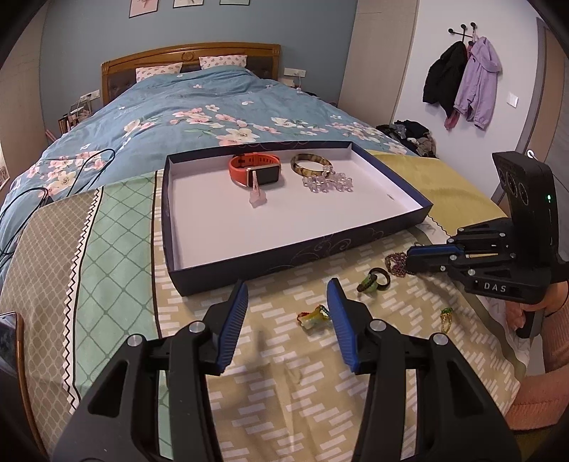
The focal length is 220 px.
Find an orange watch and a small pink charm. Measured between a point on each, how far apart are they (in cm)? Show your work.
Orange watch: pixel (244, 175), depth ~ 24.4 cm
Small pink charm: pixel (258, 198), depth ~ 23.1 cm
Gap in the image plane ~ 3.4 cm
Depth gap = 24.4 - 23.1 = 1.3 cm
Total distance = sqrt(gap in the image plane**2 + depth gap**2) = sqrt(3.4**2 + 1.3**2) = 3.6 cm
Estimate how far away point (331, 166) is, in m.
0.31
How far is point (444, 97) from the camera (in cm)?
104.2
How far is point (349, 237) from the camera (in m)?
0.19
